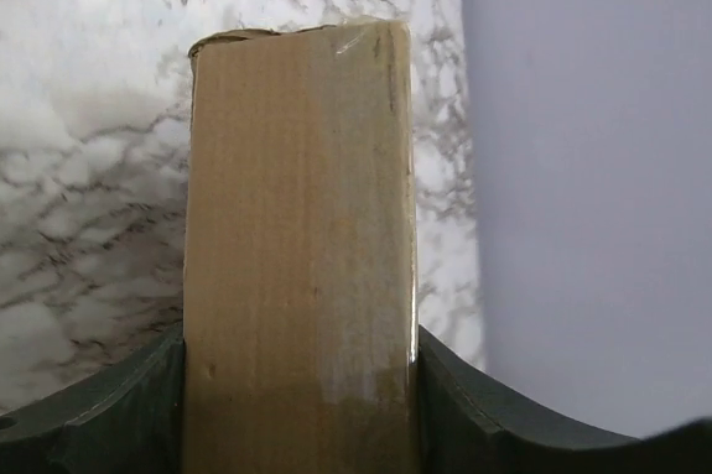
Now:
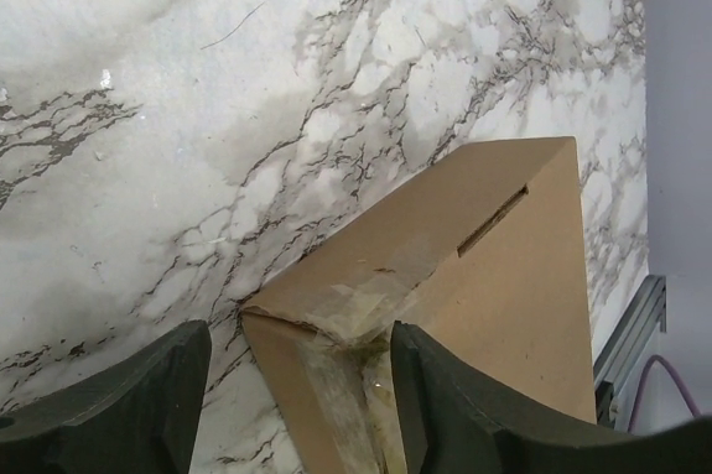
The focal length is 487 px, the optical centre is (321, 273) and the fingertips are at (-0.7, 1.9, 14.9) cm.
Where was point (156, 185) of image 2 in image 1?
out of view
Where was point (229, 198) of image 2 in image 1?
[66, 146]
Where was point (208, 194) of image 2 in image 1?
[45, 133]
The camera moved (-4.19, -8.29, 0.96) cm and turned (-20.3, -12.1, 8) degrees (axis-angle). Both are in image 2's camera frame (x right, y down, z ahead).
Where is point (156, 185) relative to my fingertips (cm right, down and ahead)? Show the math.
Same point in image 1: out of view, so can't triangulate
Estimated depth ≈ 16.1 cm
Right of the camera = (x − centre x) × depth ÷ focal length = (156 − 321) × 16.1 ÷ 487 = -5.5 cm
Down from the camera = (y − centre y) × depth ÷ focal length = (185 − 273) × 16.1 ÷ 487 = -2.9 cm
From the fingertips = (right, down, depth) − fingertips = (-5.5, -2.9, 16.1) − (-0.7, 1.9, 14.9) = (-4.8, -4.8, 1.2) cm
Is that point where the fingertips would close? no
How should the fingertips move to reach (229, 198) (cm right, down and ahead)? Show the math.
Same point in image 1: (66, 146)
Lens distortion: small
Corrected for the turn = (66, 146) rotated by (20.3, 12.1, -8) degrees = (131, -8)
Disparity in y = -8 − 198 = -206 px
Pixels from centre = -8 − 273 = -281 px
Depth = (focal length × move down − pixels from centre × move ahead) ÷ disparity = (487 × (-8.29) − (-281) × 0.96) ÷ (-206) = (-4037.23 − (-269.76)) ÷ (-206) = -3767.47 ÷ (-206) = 18.3 cm
Right of the camera = (x − centre x) × depth ÷ focal length = (229 − 321) × 18.3 ÷ 487 = -3.5 cm
Down from the camera = (y − centre y) × depth ÷ focal length = (198 − 273) × 18.3 ÷ 487 = -2.8 cm
From the fingertips = (right, down, depth) − fingertips = (-3.5, -2.8, 18.3) − (-0.7, 1.9, 14.9) = (-2.8, -4.7, 3.4) cm
Is that point where the fingertips would close? no
